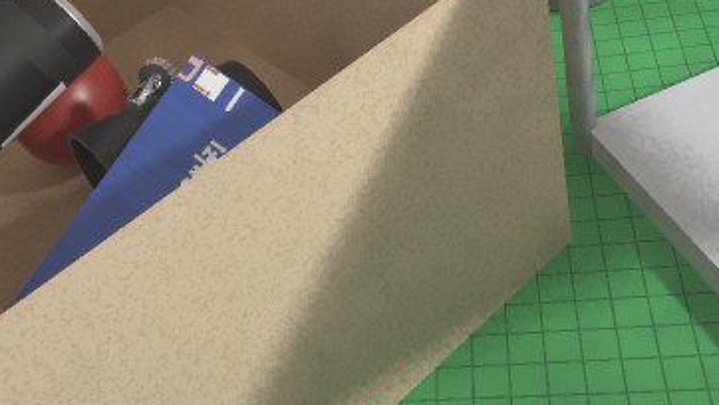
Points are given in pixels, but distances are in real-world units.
Between the spot at (374,292) and the spot at (211,388), the distance is 74 mm.
Relative to the camera, the spot at (503,269) sits at a depth of 413 mm.
From the viewpoint of this photo, the spot at (449,350) is 414 mm away.
A string stretched from the spot at (503,269) to the spot at (350,350) would measure 89 mm.
distance from the spot at (648,161) to the spot at (477,114) is roughly 137 mm
From the lens, the spot at (648,161) is about 444 mm away.
The distance from the camera to the spot at (374,292) comes out to 355 mm.
